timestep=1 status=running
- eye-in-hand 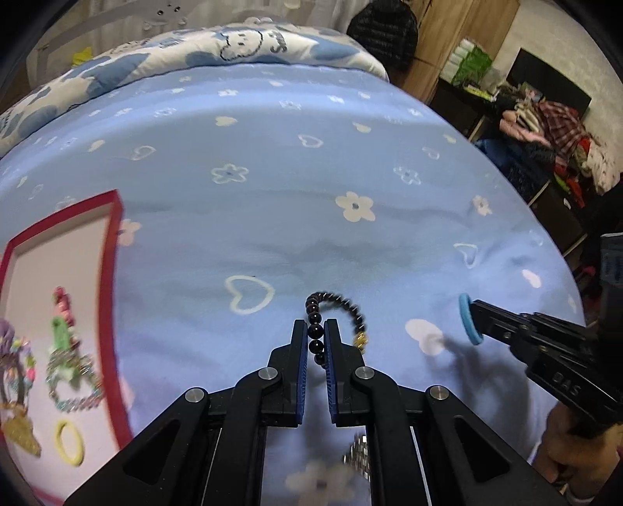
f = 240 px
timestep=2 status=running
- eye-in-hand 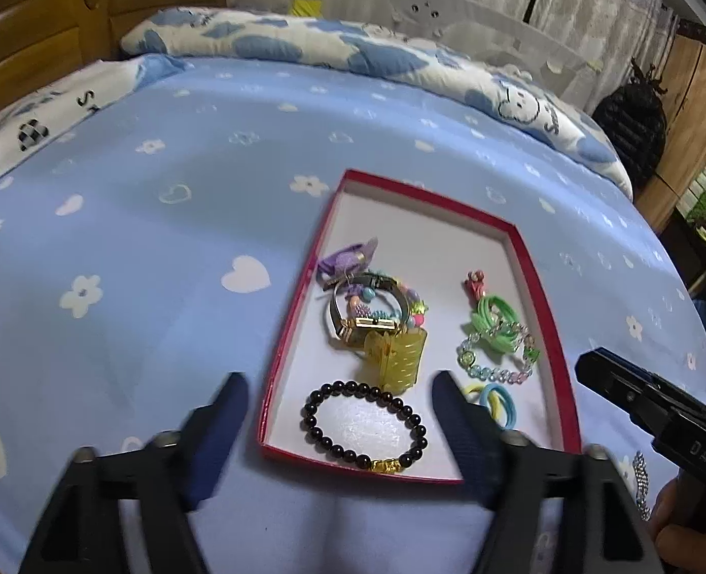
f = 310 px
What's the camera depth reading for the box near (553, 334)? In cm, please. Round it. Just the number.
23
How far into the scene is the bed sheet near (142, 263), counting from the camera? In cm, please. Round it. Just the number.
21
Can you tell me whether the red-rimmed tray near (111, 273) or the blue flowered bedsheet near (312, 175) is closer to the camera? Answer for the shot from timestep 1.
red-rimmed tray
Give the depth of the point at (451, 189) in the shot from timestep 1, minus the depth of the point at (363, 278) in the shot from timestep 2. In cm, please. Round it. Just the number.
8
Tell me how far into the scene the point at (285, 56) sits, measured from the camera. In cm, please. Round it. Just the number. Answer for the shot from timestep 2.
72
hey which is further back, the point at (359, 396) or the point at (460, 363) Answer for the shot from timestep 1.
point at (460, 363)
